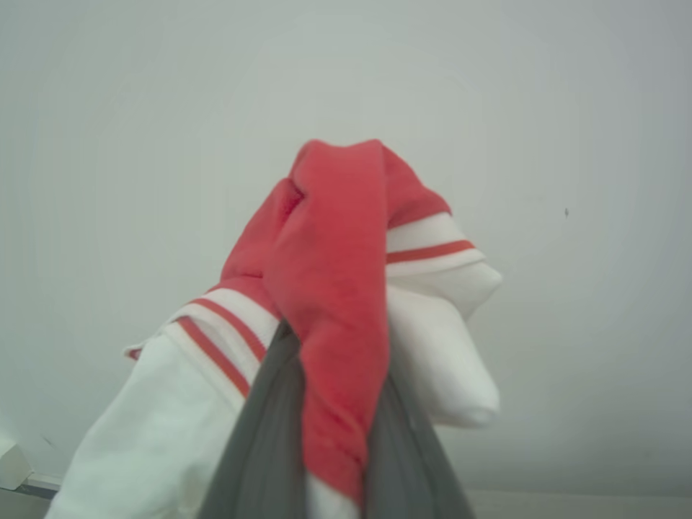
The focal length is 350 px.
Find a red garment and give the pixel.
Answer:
(330,288)

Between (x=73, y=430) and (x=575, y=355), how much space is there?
0.813 m

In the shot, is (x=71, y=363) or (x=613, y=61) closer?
(x=613, y=61)

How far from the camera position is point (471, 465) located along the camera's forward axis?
0.476m

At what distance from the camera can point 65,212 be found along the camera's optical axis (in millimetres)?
463

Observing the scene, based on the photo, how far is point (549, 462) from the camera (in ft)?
1.506

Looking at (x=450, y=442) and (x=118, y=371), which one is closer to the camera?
(x=450, y=442)

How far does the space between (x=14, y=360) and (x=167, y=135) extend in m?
0.517

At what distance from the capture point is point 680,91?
0.349 m

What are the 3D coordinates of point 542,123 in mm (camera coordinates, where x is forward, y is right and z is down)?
(371, 196, -137)

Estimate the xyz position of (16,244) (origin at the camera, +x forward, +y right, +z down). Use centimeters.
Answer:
(48.8, -51.1, -2.6)

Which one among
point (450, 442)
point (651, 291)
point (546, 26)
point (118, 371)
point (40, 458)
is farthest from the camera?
point (40, 458)

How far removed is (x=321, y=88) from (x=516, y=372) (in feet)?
1.319

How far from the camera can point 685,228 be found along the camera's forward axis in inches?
14.75

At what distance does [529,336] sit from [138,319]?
528mm

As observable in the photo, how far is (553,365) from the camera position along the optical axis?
1.398ft

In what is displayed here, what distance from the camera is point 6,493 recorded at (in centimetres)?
62.0

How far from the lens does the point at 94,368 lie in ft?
1.744
